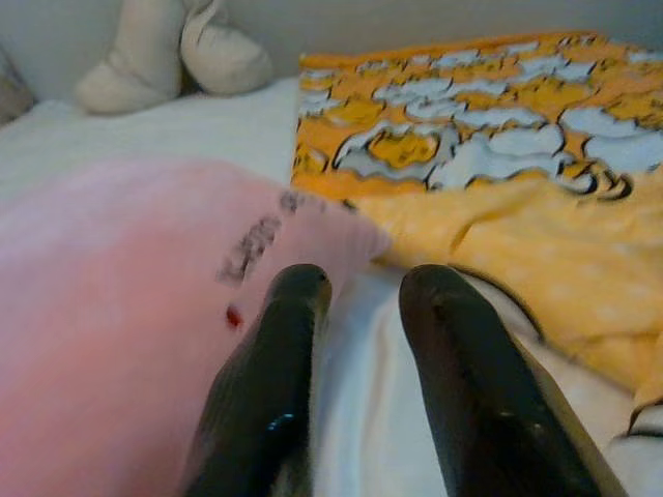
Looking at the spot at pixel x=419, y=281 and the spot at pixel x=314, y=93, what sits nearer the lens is the spot at pixel x=419, y=281.
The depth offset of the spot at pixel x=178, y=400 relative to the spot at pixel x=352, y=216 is -152 millimeters.
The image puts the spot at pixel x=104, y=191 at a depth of 229 millimeters.
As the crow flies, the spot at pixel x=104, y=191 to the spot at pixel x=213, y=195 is 59 millimeters.
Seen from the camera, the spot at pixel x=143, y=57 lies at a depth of 949 millimeters.
